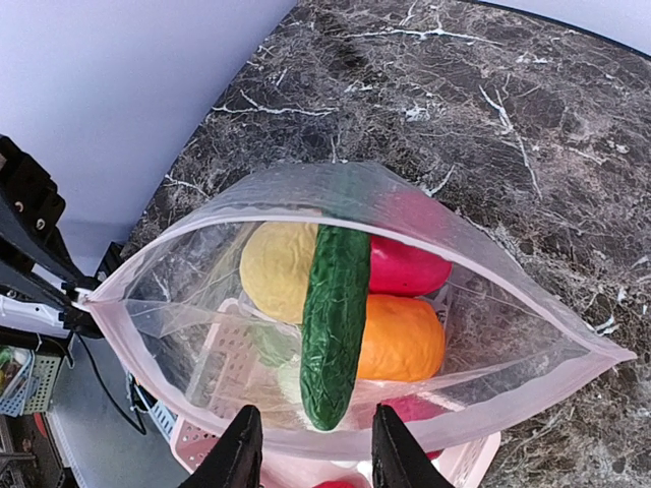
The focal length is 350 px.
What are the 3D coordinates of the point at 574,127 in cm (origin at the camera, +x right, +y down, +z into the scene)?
(29.6, -13.4, 30.8)

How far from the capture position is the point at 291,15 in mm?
615

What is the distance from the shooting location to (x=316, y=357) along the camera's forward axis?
0.412 ft

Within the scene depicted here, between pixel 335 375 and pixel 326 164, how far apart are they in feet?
1.200

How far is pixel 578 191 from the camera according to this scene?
29.2 centimetres

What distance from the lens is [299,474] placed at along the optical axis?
33.8 cm

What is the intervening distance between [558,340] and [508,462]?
127 millimetres

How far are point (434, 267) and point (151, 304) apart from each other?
0.170 meters

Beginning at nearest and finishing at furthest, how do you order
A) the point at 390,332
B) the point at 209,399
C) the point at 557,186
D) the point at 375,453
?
the point at 375,453
the point at 209,399
the point at 390,332
the point at 557,186

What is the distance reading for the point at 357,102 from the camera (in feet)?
1.514

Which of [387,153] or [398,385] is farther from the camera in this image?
[387,153]

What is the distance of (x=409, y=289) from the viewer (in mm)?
215

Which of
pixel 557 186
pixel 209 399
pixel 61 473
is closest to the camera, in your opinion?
pixel 209 399

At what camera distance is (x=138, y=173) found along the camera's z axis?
0.624 meters

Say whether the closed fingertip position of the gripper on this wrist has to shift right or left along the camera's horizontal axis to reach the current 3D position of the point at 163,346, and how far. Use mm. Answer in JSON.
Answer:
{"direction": "left", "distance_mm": 67}

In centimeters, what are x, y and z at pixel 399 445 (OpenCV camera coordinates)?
(1.9, 4.6, 7.0)

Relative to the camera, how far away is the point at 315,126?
48.3 cm

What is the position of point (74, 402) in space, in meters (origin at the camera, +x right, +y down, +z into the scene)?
(-0.538, 0.351, 0.593)

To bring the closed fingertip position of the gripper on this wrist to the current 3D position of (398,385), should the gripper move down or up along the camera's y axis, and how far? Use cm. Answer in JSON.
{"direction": "down", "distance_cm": 3.6}

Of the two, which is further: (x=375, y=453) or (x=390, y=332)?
(x=390, y=332)

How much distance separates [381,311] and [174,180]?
535mm

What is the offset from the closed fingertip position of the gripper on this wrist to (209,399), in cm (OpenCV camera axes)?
(-4.4, 1.1, 3.4)

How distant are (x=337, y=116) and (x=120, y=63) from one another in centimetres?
40.2

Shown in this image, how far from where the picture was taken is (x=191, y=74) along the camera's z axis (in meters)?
0.601

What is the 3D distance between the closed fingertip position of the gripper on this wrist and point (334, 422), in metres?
0.024

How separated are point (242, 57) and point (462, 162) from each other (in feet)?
1.734

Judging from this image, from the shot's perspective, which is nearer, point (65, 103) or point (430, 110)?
point (430, 110)
